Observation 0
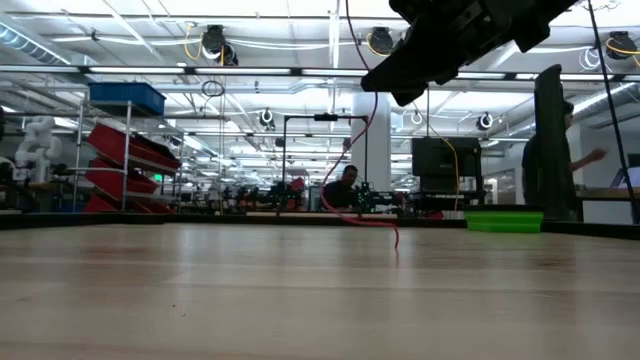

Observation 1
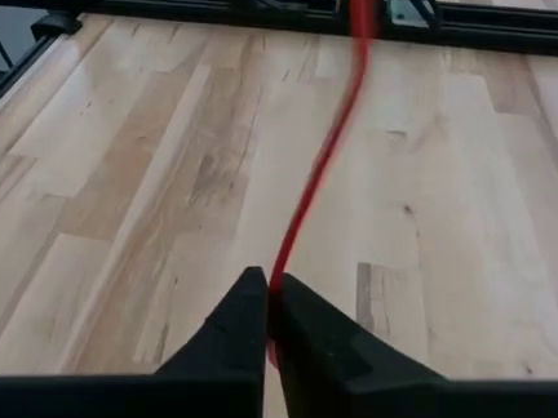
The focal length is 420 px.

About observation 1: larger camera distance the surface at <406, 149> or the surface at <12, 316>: The surface at <406, 149>.
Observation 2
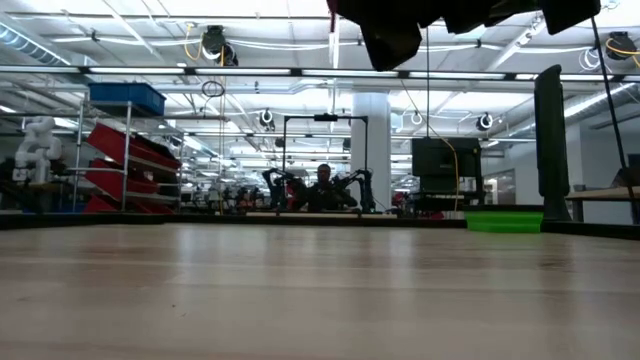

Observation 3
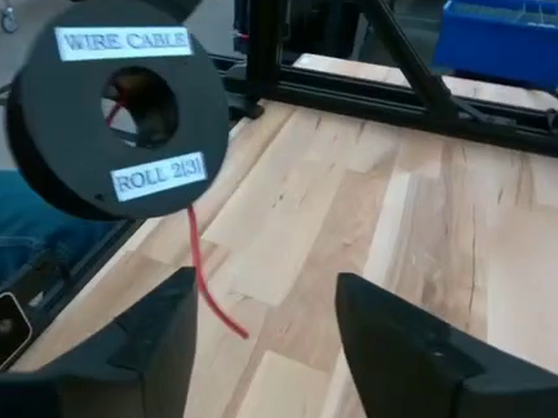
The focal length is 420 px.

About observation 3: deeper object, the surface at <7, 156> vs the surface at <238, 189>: The surface at <7, 156>.
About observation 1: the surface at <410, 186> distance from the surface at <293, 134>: 111 mm.
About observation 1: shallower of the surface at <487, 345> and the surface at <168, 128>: The surface at <487, 345>.
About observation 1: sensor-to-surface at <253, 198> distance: 338 mm.
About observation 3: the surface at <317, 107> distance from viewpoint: 536 mm.
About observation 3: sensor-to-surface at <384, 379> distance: 82 mm.
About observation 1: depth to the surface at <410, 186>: 359 mm.
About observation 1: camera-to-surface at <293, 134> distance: 392 mm.
